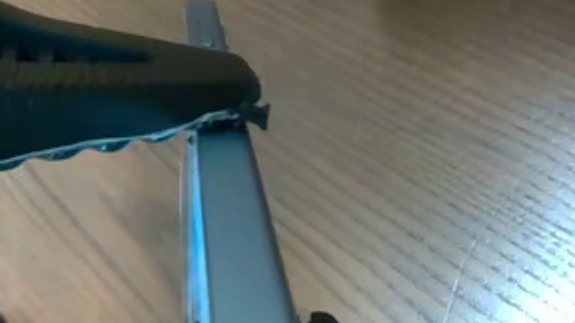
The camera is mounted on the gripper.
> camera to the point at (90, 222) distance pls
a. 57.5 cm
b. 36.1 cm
b
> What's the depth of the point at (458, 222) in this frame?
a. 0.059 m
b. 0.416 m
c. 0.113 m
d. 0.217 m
d
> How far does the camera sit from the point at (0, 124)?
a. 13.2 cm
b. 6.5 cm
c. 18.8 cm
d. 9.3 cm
b
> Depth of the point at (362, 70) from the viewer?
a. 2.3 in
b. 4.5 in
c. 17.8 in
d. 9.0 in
d
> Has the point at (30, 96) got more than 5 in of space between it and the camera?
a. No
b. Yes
a
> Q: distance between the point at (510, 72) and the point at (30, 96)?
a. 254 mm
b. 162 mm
b
